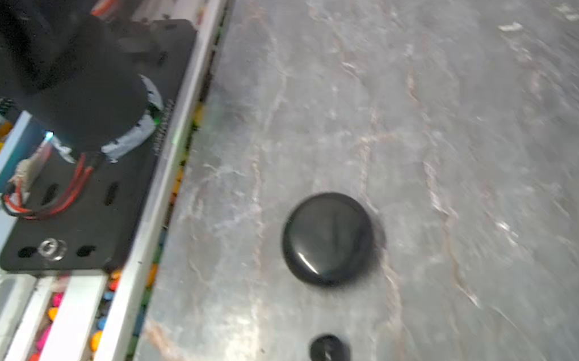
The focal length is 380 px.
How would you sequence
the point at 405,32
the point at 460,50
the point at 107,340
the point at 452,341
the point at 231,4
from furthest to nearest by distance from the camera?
the point at 231,4, the point at 405,32, the point at 460,50, the point at 107,340, the point at 452,341

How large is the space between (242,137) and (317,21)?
0.119 meters

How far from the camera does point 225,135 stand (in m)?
0.272

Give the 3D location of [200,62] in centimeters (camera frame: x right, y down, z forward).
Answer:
(-6.6, -8.7, 31.5)

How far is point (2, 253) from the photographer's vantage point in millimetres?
250

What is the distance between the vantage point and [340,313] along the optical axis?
194 millimetres

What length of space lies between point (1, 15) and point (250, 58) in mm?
164

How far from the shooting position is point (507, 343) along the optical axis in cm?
16.6

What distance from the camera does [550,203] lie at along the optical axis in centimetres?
19.4

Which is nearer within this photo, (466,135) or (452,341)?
(452,341)

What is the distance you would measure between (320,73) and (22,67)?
17.1 centimetres

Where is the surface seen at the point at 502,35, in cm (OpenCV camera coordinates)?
(16.1, -10.3, 26.5)

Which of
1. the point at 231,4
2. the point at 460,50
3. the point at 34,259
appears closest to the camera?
the point at 34,259

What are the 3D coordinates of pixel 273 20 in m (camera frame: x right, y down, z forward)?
(-0.010, -0.126, 0.327)

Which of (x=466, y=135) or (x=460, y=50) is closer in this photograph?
(x=466, y=135)

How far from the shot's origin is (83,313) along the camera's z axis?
23.0 centimetres

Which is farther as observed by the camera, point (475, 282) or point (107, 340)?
point (107, 340)

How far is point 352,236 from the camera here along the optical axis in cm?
19.4

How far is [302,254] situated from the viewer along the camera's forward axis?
197 millimetres

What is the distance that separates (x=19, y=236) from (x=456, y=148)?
0.264m

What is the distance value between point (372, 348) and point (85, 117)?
193 millimetres

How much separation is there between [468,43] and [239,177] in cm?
19.0

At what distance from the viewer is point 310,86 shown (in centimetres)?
27.9
